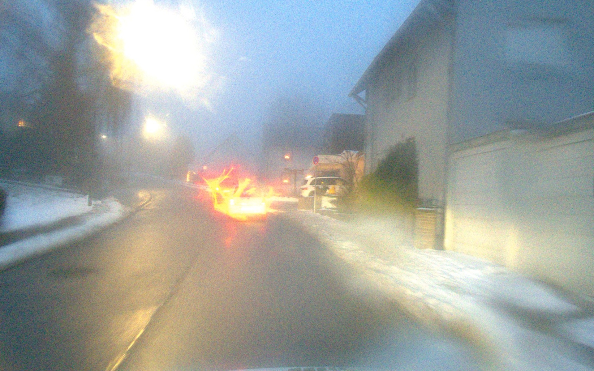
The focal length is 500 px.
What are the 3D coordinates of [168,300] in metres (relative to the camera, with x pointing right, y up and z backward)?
(-1.77, -1.48, -6.59)

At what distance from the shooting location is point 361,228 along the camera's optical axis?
1656 centimetres

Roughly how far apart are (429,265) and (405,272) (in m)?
1.23

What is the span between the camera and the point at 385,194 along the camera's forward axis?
14.6m

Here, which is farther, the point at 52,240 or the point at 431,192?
the point at 431,192

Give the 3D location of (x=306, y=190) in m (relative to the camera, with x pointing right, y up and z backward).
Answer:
(0.30, -0.47, -30.25)

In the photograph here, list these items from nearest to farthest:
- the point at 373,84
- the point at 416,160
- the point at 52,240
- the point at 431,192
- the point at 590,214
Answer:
the point at 590,214 < the point at 52,240 < the point at 416,160 < the point at 431,192 < the point at 373,84

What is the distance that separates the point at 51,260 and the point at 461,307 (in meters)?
7.33

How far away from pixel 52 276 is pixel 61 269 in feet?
2.45

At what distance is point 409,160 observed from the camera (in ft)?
48.1

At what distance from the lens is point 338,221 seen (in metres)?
19.7

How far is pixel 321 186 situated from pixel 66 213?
12017 mm

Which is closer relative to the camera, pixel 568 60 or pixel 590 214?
pixel 590 214

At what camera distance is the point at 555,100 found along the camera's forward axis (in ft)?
47.3

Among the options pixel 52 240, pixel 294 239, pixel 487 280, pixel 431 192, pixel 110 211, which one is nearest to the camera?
pixel 487 280

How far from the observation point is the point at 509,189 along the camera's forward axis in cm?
907

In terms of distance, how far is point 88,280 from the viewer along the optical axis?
7.98 meters

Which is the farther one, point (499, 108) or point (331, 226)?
point (331, 226)

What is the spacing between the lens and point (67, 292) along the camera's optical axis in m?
6.95

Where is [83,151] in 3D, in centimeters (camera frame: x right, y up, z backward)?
(-1342, 183, -3070)

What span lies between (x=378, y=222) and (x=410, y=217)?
1536 millimetres

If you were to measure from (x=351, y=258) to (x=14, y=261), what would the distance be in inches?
244

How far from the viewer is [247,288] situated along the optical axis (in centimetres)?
747
